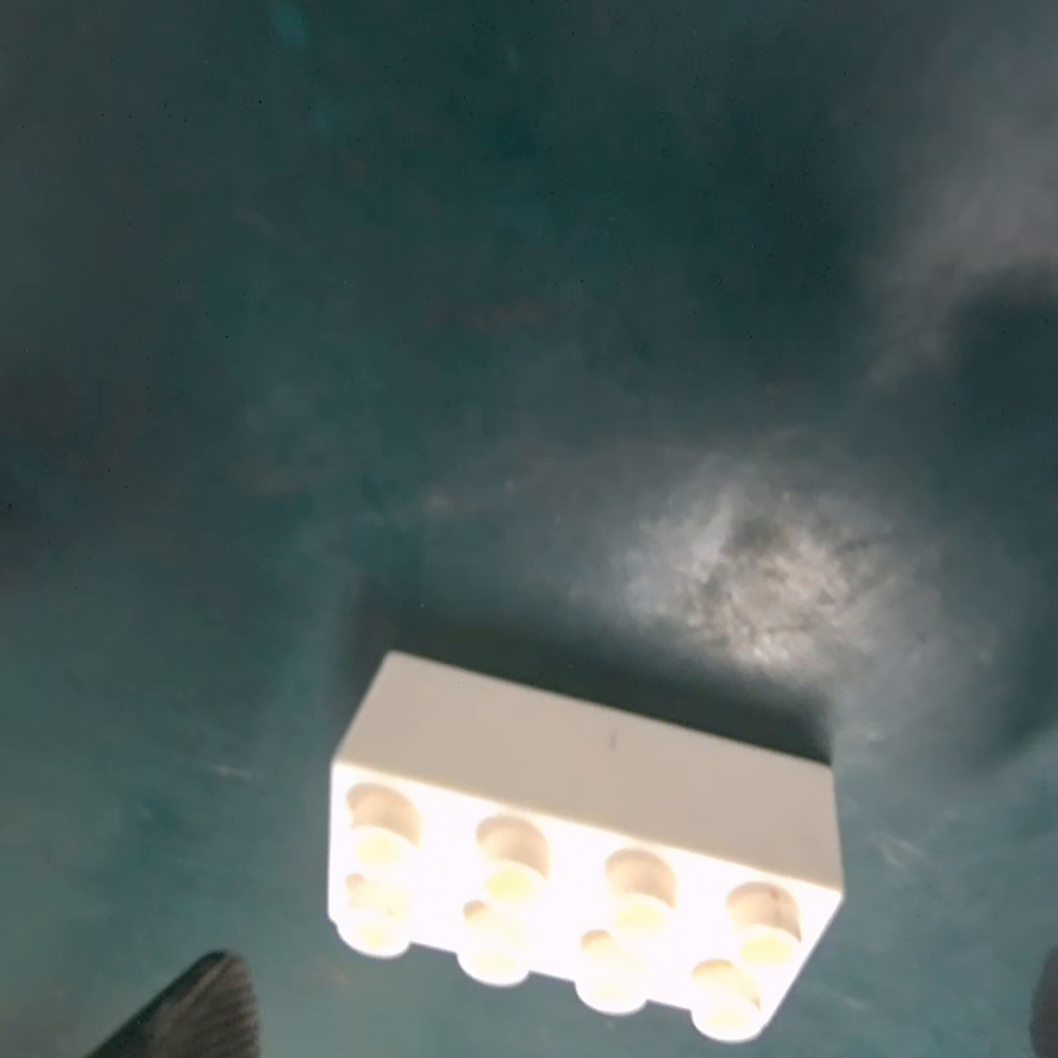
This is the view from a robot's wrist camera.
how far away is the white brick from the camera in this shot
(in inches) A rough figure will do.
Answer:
roughly 4 inches
